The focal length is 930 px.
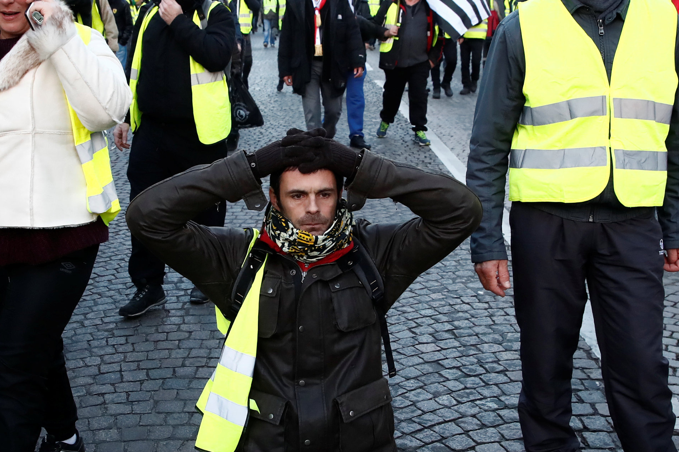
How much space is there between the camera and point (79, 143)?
10.6 feet

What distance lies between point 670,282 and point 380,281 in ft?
12.5

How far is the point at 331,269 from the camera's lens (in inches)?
106

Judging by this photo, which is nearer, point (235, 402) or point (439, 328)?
point (235, 402)

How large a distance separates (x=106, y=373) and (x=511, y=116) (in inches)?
96.1

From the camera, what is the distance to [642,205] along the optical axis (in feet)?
10.0

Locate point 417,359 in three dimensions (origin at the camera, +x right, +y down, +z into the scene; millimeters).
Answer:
(389, 676, 4718)

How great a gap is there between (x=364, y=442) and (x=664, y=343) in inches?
110

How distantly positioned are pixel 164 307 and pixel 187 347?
708mm

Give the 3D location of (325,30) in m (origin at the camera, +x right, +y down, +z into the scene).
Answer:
(-0.15, -2.07, 9.90)

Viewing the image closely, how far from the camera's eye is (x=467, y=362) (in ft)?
15.3

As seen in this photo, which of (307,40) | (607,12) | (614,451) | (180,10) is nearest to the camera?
(607,12)

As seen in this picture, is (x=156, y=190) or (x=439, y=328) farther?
(x=439, y=328)

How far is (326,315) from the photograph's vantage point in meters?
2.65

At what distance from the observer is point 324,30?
9.90m

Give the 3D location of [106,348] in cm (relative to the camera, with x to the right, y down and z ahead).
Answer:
(-123, 65, 487)

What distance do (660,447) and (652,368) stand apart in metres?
0.27

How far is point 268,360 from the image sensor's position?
266cm

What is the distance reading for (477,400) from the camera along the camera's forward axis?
13.8 ft

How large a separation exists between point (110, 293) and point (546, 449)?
10.9 feet

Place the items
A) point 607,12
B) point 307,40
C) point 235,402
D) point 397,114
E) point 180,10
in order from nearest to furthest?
1. point 235,402
2. point 607,12
3. point 180,10
4. point 307,40
5. point 397,114

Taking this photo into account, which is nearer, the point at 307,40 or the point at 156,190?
the point at 156,190

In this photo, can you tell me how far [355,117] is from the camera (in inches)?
419
